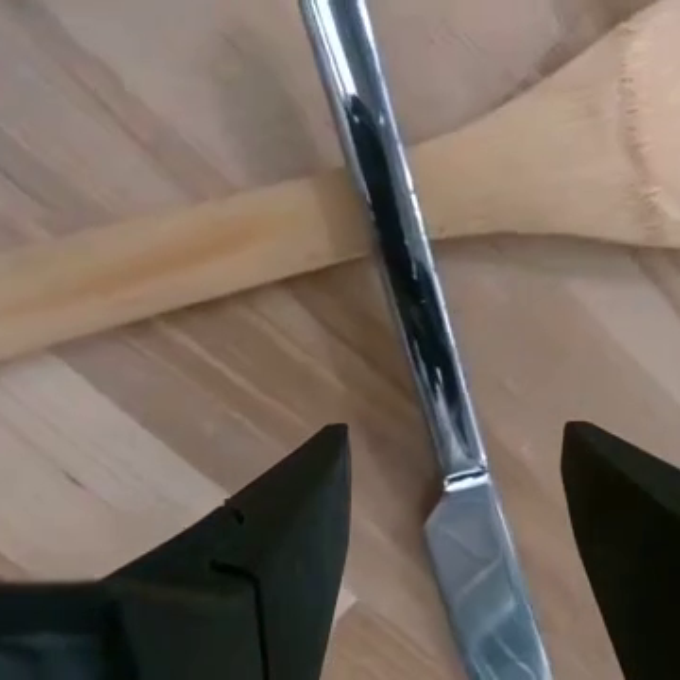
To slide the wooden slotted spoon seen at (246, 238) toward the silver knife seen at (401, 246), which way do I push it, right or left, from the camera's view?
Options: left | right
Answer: right
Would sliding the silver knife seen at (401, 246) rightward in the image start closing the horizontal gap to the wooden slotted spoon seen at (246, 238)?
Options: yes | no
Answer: no
